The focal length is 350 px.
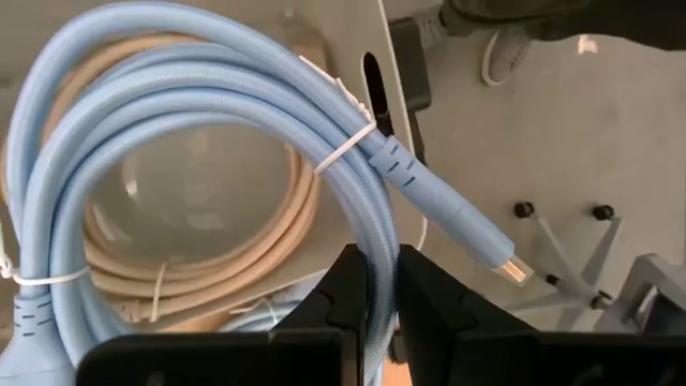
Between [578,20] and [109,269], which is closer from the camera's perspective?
[109,269]

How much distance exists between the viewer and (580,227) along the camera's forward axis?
56.12 inches

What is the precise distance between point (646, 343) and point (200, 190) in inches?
7.89

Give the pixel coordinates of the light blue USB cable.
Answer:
(193,139)

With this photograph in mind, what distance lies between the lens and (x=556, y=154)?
1325 mm

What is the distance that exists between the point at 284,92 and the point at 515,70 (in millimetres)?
1290

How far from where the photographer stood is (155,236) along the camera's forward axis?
0.20m

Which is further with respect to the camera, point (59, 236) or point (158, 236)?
point (158, 236)

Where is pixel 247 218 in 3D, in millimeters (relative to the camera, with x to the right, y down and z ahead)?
(-59, 13, 207)

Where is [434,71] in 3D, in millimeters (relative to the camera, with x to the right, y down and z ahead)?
(290, -409, 1130)

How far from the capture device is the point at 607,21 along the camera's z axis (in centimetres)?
76.3

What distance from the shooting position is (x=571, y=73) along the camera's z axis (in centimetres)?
127.4

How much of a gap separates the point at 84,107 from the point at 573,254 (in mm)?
1706

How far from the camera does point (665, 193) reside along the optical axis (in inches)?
60.43

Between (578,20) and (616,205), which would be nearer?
(578,20)

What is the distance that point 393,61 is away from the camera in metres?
0.14

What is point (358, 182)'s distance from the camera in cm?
9.9

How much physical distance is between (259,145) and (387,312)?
0.14 metres
